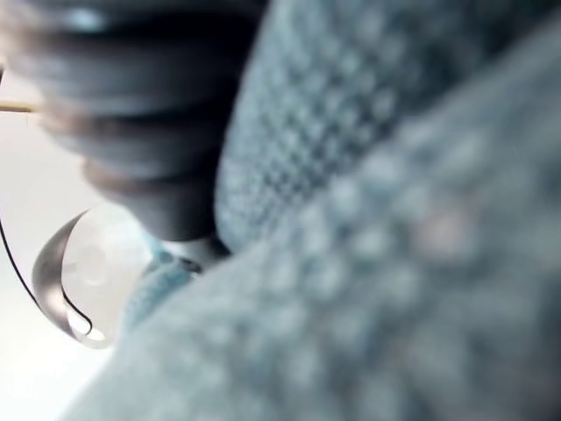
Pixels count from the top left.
Q1. Give me the range from the camera to the spot at [466, 169].
Options: 5.4 cm | 14.6 cm | 8.8 cm
A1. 5.4 cm

Q2. Find the depth of the spot at [446, 103].
Options: 11.0 cm | 6.1 cm
A2. 6.1 cm

Q3. What is the depth value of the spot at [321, 214]?
Options: 3.3 cm | 6.3 cm
A3. 6.3 cm

Q4. Is the spot at [153, 322] more distant from the camera than 3 cm?
Options: Yes | No
A4. Yes

Q5. How far from the camera would you say the spot at [326, 239] is?
Options: 11.6 cm | 6.0 cm | 22.5 cm
A5. 6.0 cm

Q6. From this vantage point, how far off is the spot at [280, 246]?
Options: 10.8 cm | 6.6 cm
A6. 6.6 cm

